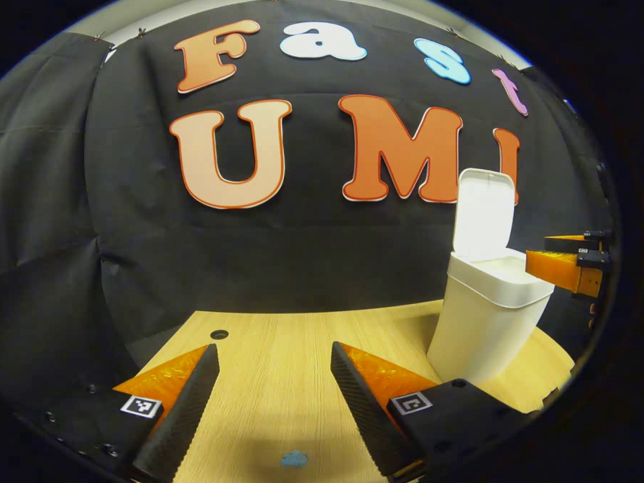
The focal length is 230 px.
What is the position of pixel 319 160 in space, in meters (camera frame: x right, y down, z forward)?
(0.001, -0.236, 0.563)

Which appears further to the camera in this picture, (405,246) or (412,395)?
(405,246)

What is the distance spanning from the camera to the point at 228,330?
0.516m

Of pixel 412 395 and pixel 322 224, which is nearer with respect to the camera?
pixel 412 395

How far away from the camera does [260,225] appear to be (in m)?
0.571

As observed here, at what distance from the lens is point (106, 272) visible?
0.450 metres

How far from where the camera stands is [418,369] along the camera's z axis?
14.17 inches

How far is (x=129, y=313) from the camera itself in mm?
486

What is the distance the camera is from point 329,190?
1.906 feet

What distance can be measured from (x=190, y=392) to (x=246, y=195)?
1.772ft

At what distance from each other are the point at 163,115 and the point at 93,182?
32.9 centimetres

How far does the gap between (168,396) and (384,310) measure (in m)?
0.642

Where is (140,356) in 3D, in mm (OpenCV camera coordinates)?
(-542, 419, 465)

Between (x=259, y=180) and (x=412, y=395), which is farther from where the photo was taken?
(x=259, y=180)

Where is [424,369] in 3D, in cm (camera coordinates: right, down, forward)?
(21.9, 27.6, 35.7)

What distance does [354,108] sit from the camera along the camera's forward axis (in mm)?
525

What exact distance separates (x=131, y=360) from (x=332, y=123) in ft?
3.364

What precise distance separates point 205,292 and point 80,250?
1.393ft

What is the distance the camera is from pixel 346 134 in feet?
1.816

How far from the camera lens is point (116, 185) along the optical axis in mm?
461

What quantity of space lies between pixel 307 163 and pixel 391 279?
0.437m
